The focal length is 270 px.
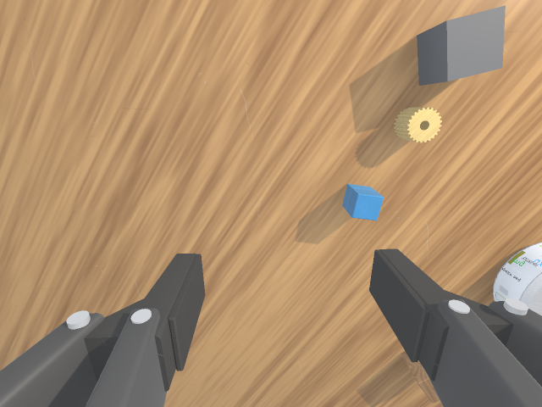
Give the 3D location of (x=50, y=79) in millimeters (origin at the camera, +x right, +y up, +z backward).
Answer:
(-158, 89, -192)

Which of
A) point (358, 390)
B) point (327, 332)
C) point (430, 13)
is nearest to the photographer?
point (430, 13)

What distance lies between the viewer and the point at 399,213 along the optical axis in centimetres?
23.1

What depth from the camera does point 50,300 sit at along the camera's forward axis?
10.04 inches

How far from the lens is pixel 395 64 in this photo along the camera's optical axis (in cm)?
19.3

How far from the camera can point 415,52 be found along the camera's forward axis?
19.0cm

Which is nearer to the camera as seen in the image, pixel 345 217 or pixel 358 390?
pixel 345 217

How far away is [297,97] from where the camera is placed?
199 mm

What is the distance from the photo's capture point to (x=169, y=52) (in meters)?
0.188

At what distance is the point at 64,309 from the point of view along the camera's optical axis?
25.8cm

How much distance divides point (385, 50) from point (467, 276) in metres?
0.215

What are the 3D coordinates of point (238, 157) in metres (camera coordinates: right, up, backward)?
(-0.026, 0.036, -0.213)

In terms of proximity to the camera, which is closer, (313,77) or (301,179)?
(313,77)

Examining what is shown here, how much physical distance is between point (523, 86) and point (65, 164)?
35.4 centimetres

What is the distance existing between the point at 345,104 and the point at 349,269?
0.471ft

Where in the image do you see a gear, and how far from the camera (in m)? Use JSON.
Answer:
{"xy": [412, 121], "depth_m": 0.186}

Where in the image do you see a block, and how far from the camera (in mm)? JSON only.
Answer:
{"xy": [362, 202], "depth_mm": 197}

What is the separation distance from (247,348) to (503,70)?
0.324 meters

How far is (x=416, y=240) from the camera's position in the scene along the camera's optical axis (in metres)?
0.240
